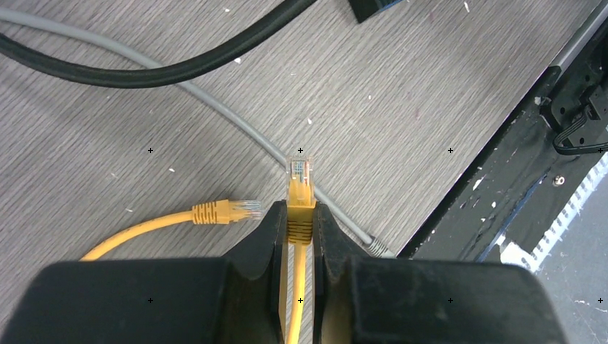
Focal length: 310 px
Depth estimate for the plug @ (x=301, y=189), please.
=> About 0.134m.
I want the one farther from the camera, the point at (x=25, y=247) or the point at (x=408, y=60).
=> That's the point at (x=408, y=60).
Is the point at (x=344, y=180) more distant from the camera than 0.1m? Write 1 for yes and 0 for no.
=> 1
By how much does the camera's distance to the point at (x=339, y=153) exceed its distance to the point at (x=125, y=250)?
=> Something like 0.036m.
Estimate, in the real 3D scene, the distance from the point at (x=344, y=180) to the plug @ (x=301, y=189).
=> 0.101m or so.
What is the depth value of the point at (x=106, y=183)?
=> Approximately 0.183m.
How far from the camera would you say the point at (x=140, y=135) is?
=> The depth is 0.186m.
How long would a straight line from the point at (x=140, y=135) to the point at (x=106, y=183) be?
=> About 0.034m, straight-line.
